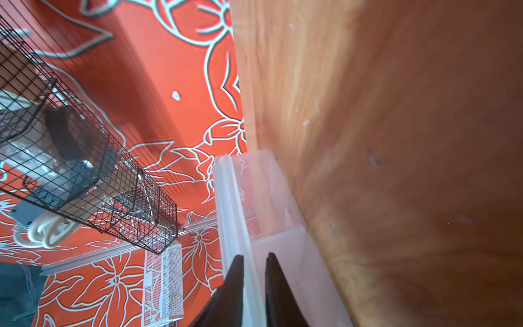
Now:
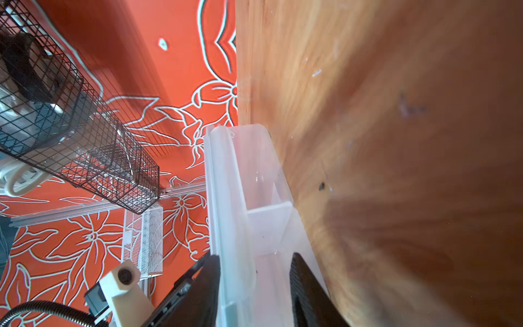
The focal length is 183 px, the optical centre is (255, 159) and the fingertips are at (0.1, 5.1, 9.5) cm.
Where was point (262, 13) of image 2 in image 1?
[258, 67]
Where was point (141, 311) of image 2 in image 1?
out of view
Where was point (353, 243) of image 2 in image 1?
[361, 277]
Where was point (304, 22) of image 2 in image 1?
[291, 81]
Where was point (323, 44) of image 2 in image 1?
[307, 101]
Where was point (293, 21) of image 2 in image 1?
[282, 78]
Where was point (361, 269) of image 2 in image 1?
[371, 303]
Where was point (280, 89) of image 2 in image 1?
[280, 129]
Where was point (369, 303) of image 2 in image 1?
out of view
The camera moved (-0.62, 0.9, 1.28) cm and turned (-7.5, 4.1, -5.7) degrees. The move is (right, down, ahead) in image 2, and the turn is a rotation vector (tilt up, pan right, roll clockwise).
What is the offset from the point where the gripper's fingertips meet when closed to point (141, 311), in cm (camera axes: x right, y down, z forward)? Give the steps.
Match in image 1: out of view, so can't triangulate
Depth ≈ 22.0 cm
Right of the camera ≈ -13.7 cm
Down from the camera ≈ 17.1 cm
Offset = (right, down, depth) − fingertips = (-13.7, 17.1, 22.0) − (0.1, 5.1, 9.5) = (-13.8, 12.0, 12.5) cm
Would the fingertips close on that exact spot? no
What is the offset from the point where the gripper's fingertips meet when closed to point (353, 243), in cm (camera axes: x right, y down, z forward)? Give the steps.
Match in image 1: (361, 277)
Lens distortion: small
With the camera's turn undone = (361, 277) rotated by (7.5, -4.1, 5.7) degrees = (328, 250)
Disparity in x = 328 − 353 = -25 px
Pixels from centre = 328 − 255 = 73 px
Depth = (focal length × move right − pixels from centre × move ahead) ÷ disparity = (183 × (-0.62) − 73 × 1.28) ÷ (-25) = (-113.46 − 93.44) ÷ (-25) = -206.9 ÷ (-25) = 8.3 cm
Right of the camera ≈ 4.4 cm
Down from the camera ≈ 3.5 cm
Offset = (right, down, depth) − fingertips = (4.4, 3.5, 8.3) − (0.1, 5.1, 9.5) = (4.3, -1.6, -1.2) cm
Would the fingertips close on that exact spot? no
